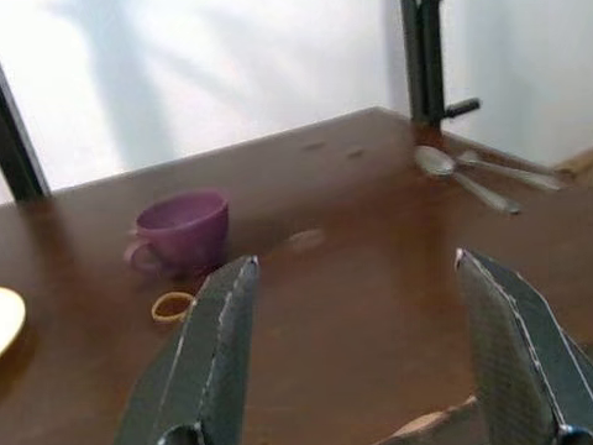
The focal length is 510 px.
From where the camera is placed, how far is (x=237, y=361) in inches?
3.41

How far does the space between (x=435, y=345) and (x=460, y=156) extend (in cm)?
35.5

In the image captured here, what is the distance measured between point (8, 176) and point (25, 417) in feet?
1.923

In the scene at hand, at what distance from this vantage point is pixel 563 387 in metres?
0.069

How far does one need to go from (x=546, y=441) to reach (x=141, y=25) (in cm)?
94.5

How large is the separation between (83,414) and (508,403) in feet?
1.070

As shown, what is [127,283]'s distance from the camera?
18.60 inches

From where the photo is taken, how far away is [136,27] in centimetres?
87.5

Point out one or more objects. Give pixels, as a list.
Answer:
- small ring (174,307)

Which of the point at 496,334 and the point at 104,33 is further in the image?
the point at 104,33

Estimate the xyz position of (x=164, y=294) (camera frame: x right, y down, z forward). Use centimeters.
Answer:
(-11.5, 6.3, 44.6)

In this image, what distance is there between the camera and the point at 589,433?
0.209 feet

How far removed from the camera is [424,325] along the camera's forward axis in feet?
1.185

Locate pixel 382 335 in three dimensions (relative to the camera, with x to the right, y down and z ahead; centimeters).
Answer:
(6.1, 8.0, 35.9)

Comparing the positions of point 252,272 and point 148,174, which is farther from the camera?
point 148,174

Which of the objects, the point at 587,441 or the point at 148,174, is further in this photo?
the point at 148,174

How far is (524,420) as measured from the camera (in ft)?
0.243

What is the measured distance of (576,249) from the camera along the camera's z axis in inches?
16.51
